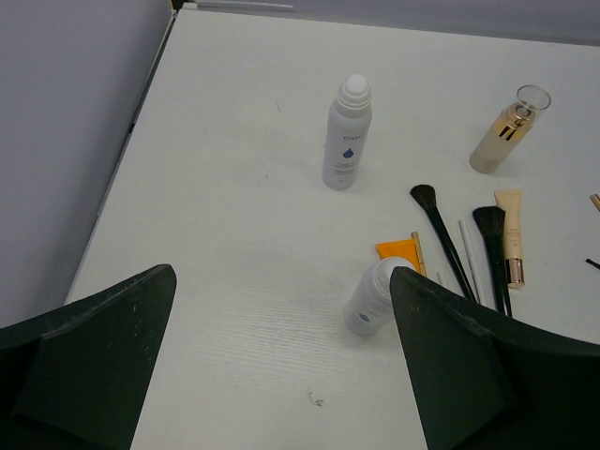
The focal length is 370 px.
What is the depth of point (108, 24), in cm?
48.7
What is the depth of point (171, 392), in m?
0.358
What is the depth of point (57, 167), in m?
0.424
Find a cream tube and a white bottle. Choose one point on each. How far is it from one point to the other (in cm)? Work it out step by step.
Cream tube: at (507, 199), depth ≈ 44.3 cm
White bottle: at (351, 114), depth ≈ 33.7 cm
Gap in the image plane ≈ 21.8 cm
Depth gap = 44.3 - 33.7 = 10.6 cm
Straight-line distance = √(gap in the image plane² + depth gap²) = √(21.8² + 10.6²) = 24.2 cm
